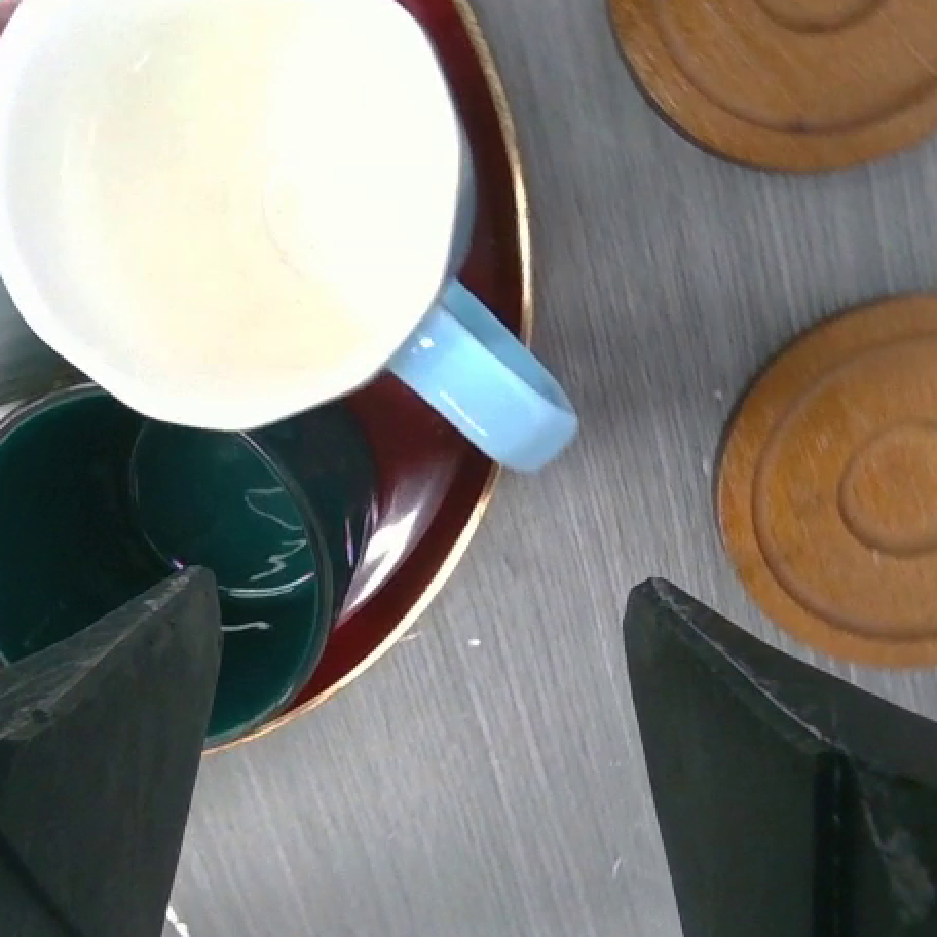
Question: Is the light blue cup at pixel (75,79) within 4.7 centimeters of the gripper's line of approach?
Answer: No.

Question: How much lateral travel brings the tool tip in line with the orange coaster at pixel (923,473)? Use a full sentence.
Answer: The lateral shift required before the jaws line up with the orange coaster at pixel (923,473) is 14.2 centimeters to the right.

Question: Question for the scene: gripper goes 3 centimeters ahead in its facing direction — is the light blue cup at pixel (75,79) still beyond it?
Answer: Yes.

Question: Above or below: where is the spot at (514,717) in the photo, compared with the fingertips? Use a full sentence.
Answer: In the photo, the spot at (514,717) is below the fingertips.

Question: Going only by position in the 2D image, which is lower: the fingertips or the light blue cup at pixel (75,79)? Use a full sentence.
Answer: The fingertips are lower in the 2D image.

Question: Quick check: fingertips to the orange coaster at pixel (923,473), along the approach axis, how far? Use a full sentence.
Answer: The orange coaster at pixel (923,473) lies ahead of the gripper tips, along the gripper axis, by 8.3 centimeters.

